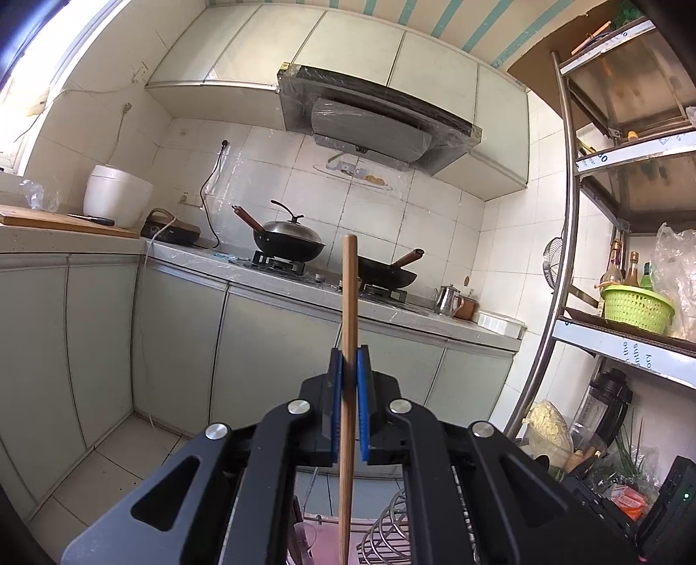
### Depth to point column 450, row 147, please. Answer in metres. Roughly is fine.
1.07 metres

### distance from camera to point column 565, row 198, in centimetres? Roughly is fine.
82 centimetres

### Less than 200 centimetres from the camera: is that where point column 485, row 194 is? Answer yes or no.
Yes

